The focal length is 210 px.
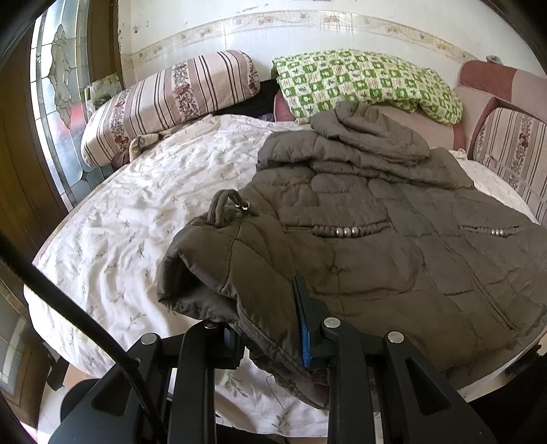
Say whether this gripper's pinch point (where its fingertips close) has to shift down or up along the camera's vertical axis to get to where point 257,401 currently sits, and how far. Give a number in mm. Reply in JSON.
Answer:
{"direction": "down", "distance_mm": 89}

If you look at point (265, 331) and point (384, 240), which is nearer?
point (265, 331)

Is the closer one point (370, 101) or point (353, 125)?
point (353, 125)

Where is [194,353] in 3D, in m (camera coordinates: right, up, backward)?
(-0.027, -0.044, -0.060)

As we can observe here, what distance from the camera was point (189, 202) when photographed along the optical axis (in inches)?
13.12

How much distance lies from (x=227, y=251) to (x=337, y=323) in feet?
0.18

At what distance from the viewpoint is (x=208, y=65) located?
59.0 centimetres

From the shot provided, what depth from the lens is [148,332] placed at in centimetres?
14.9

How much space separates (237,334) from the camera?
0.08 metres

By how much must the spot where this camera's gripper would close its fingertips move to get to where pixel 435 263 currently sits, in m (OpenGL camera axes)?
(0.174, -0.003, -0.043)

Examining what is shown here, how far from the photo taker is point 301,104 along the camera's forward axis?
1.939ft

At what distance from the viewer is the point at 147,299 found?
0.576ft

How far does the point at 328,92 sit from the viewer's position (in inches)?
21.91

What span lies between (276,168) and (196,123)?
1.584ft

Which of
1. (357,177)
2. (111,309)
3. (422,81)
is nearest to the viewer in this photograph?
(111,309)

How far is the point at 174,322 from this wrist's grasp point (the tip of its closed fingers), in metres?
0.10

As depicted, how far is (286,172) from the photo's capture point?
347 mm

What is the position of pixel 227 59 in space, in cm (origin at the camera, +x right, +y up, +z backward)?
(-16.9, 63.5, -59.1)

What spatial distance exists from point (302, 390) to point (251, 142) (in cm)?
61.3

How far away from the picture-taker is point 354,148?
357 millimetres

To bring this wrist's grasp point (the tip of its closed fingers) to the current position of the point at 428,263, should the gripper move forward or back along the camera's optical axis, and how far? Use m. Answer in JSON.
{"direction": "forward", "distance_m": 0.047}

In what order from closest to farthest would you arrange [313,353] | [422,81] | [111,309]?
[313,353] < [111,309] < [422,81]

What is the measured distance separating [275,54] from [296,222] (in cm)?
93.0

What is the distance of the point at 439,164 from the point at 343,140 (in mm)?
234

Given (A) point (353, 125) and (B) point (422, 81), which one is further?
(B) point (422, 81)

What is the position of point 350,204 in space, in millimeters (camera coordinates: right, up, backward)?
(107, 32, -275)

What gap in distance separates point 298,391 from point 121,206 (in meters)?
0.43
